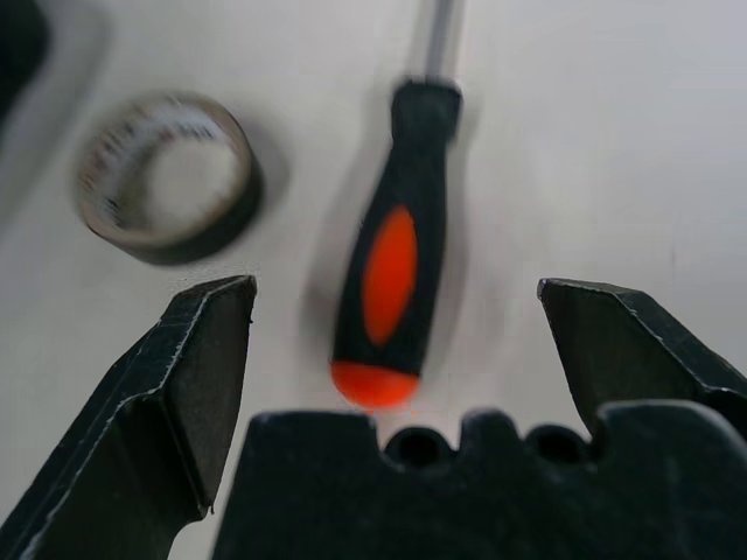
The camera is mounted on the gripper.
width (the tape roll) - 5.0 cm.
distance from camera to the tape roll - 14.0 cm.
